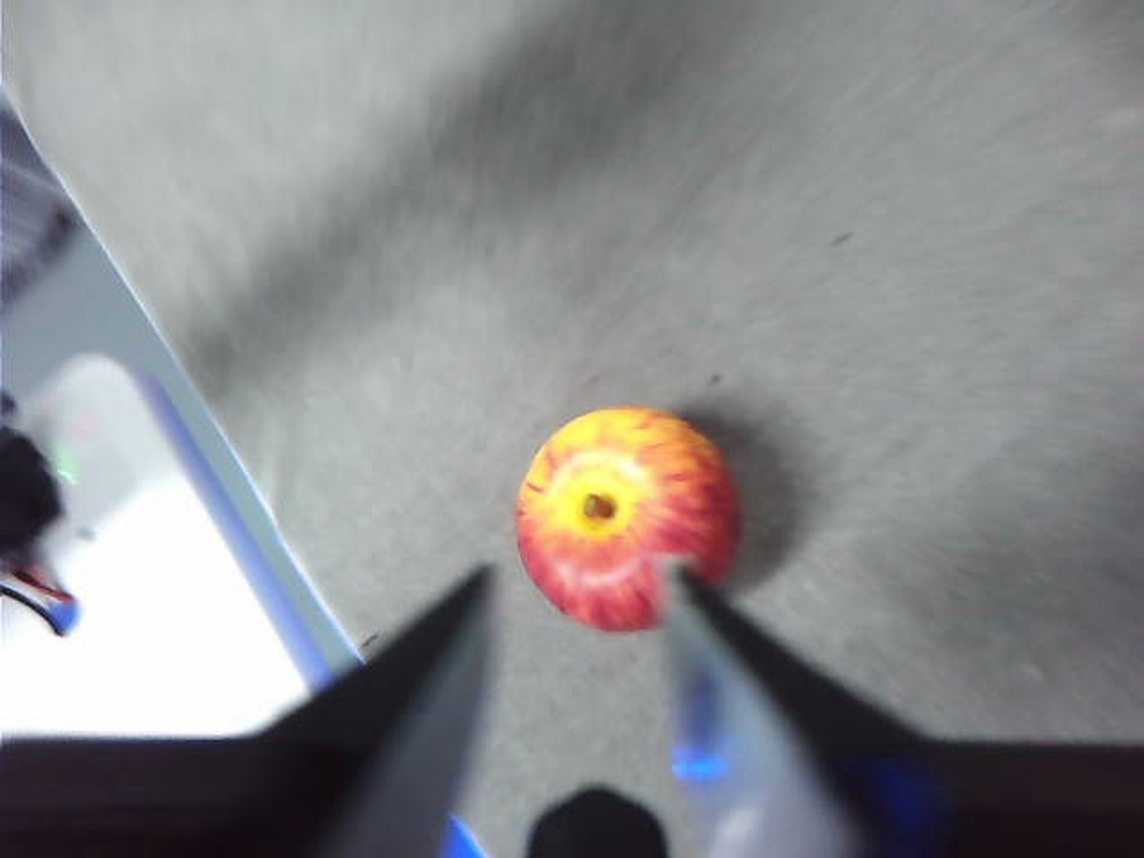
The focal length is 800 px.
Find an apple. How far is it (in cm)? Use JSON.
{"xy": [630, 490], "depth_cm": 24.7}
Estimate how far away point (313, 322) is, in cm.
37.1
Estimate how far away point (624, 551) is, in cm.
24.4
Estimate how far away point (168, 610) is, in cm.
35.9
